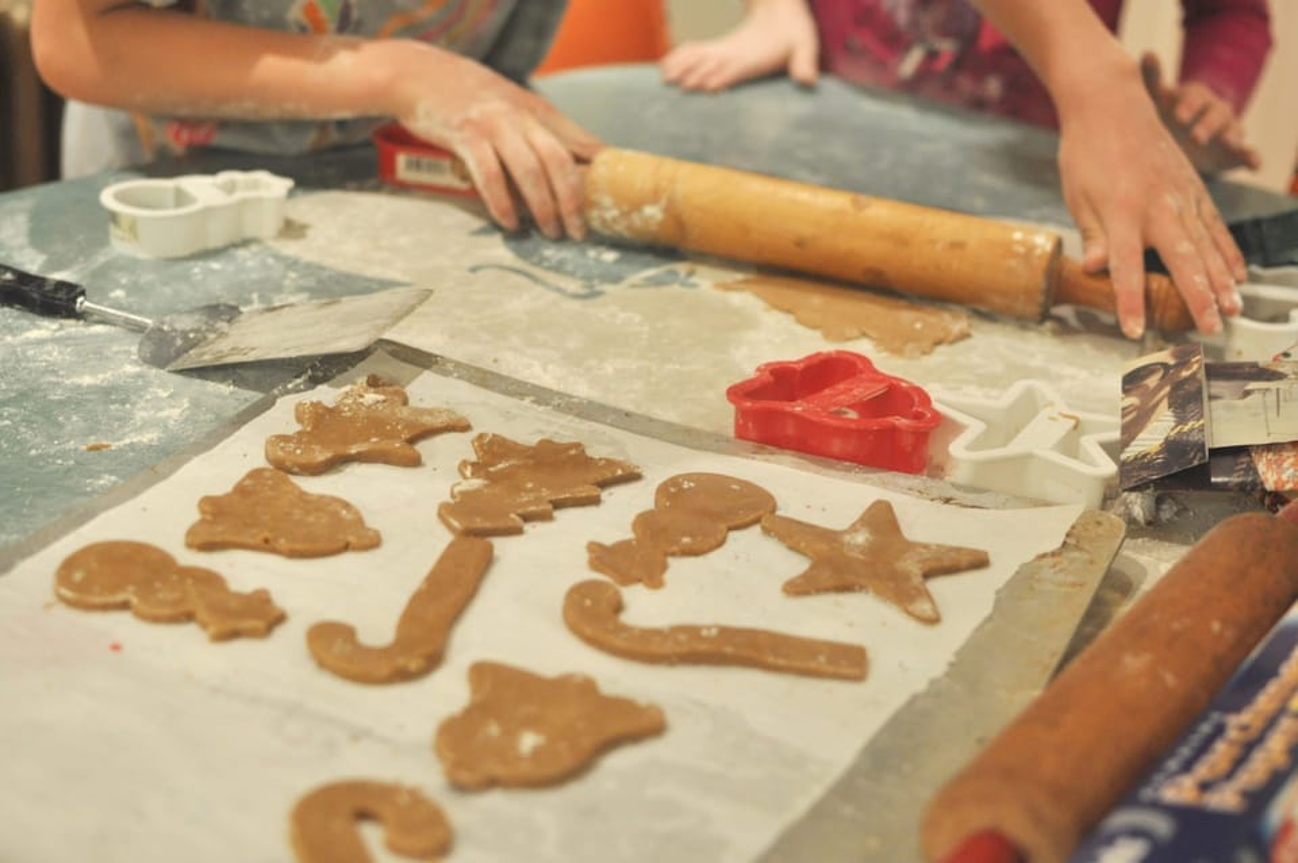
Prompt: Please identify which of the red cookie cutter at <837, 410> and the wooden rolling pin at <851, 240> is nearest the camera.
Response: The red cookie cutter

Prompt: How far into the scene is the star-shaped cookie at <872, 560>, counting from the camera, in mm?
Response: 740 millimetres

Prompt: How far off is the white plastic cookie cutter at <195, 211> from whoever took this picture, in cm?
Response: 97 centimetres

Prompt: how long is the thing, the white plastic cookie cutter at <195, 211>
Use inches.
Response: 3 inches

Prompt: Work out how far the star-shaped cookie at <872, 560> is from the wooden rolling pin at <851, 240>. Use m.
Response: 0.27 metres

